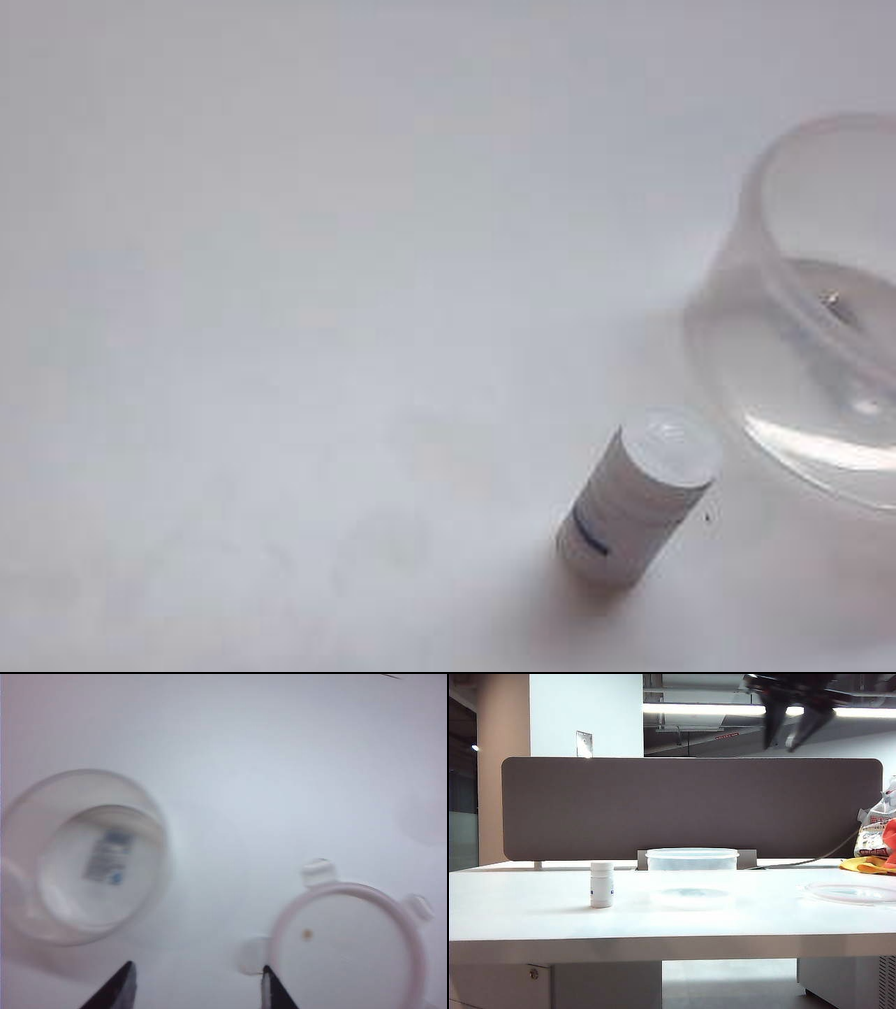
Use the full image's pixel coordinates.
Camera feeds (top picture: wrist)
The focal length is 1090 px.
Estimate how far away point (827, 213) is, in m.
0.480
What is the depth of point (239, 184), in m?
0.482
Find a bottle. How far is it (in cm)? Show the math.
Position in the image: (637, 501)
Opposite edges: (593, 469), (675, 531)
Size in pixels = sqrt((675 - 593)**2 + (531 - 469)**2) = 103 px
Physical size ~ 3.2 cm
Depth = focal length * physical size / size in pixels = 1090 * 3.2 / 103 = 33.9 cm
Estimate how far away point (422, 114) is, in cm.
53.0
